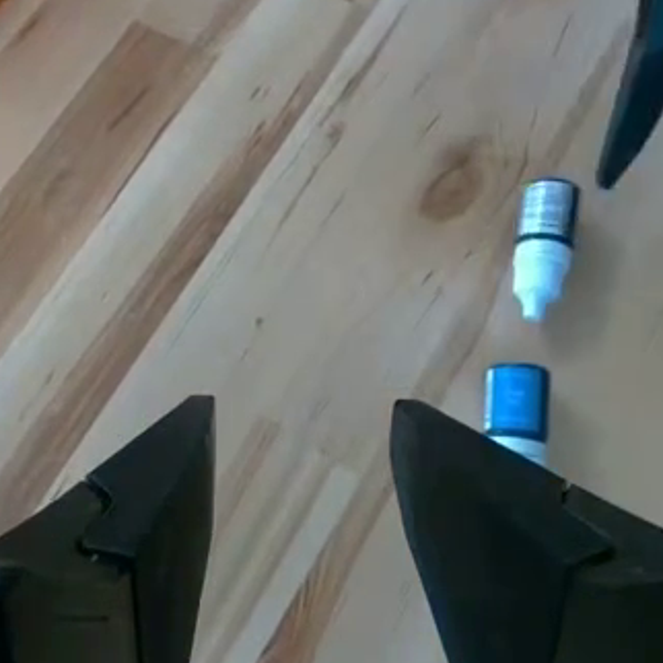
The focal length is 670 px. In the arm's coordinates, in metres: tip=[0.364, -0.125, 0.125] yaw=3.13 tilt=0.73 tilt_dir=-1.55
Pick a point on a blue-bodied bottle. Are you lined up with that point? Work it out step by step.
Blue-bodied bottle: pixel (519, 394)
Spot straight below the gripper: (297, 509)
Gap right in the image ≈ 0.070 m
Gap up in the image ≈ 0.032 m
Image right, in the arm's axes = (cos(yaw), sin(yaw)) = (cos(3.13), sin(3.13)) = (-1.000, 0.012)
Image up, in the arm's axes = (-sin(yaw), cos(yaw)) = (-0.012, -1.000)
Move = gap right × image right + gap up × image up = 0.070 × (-1.000, 0.012) + 0.032 × (-0.012, -1.000) = (-0.070, -0.031) m
Goal = tip + move = (0.364, -0.125) + (-0.070, -0.031) = (0.294, -0.156) m
Distance to move = √((-0.070)² + (-0.031)²) = 0.077 m
Lined up (within 0.02 m)? 0.077 ≥ 0.02, so no
